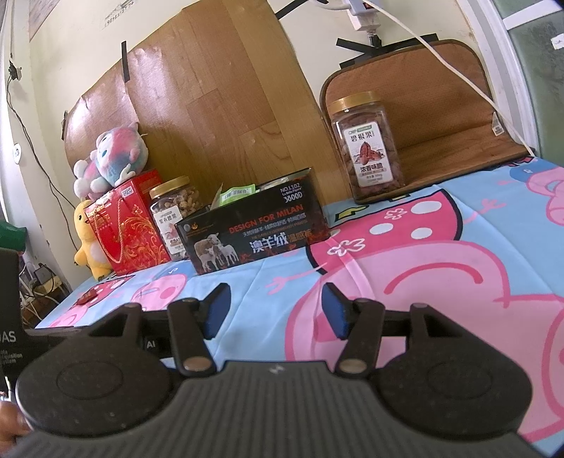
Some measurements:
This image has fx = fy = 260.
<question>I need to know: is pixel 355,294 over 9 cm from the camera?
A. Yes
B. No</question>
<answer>A</answer>
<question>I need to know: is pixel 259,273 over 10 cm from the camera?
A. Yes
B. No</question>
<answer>A</answer>
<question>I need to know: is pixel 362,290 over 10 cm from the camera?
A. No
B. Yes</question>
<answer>B</answer>
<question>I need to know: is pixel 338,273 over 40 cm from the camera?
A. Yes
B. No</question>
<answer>B</answer>
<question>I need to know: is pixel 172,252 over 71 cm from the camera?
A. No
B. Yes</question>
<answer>A</answer>
